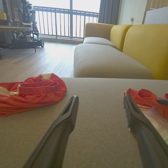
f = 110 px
Depth of the surface at (57, 102) from the viewer?
=> 34.5cm
How far off is the surface at (28, 58) from whoever took this picture?
=> 210.4cm
How far into the scene is the surface at (93, 48), counting from the camera?
=> 133.1cm
